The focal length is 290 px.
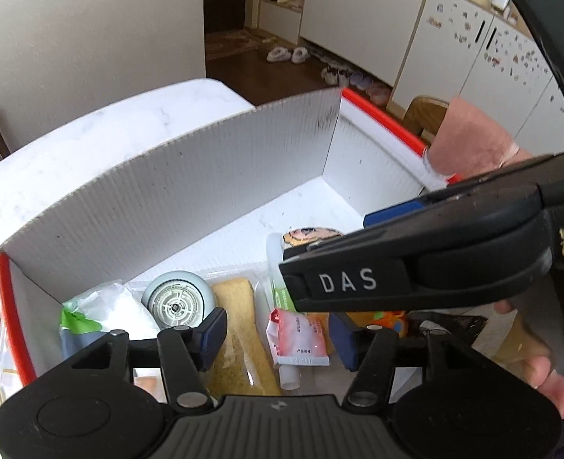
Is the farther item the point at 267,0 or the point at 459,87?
the point at 267,0

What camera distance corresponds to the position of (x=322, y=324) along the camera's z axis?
0.599ft

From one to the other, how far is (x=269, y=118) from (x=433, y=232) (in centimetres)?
16.9

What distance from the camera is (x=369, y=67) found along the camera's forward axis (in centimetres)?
174.4

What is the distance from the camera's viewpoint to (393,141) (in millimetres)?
207

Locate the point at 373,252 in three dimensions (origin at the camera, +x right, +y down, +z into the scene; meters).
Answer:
(0.024, 0.006, 0.075)

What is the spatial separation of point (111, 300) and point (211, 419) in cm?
13.2

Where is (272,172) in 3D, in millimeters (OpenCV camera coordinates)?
(-8, -50, 251)

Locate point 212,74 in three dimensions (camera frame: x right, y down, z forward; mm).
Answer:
(-509, -1150, 1897)

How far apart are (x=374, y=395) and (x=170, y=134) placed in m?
0.353

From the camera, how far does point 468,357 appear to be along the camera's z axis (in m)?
0.070

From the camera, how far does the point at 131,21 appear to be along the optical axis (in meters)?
0.730

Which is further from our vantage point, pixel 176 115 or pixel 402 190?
pixel 176 115

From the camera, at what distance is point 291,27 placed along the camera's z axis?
6.892ft

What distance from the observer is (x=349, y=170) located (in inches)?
10.57

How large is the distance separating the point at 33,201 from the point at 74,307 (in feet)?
0.740

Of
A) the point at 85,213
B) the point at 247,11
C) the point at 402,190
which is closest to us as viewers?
the point at 85,213

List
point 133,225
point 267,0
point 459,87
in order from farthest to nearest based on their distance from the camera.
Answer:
point 267,0, point 459,87, point 133,225

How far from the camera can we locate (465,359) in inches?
2.80

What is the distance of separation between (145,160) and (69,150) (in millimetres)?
256

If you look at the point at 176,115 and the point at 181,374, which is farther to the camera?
the point at 176,115

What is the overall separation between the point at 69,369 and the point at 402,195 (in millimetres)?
240

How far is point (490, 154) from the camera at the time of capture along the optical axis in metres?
0.384
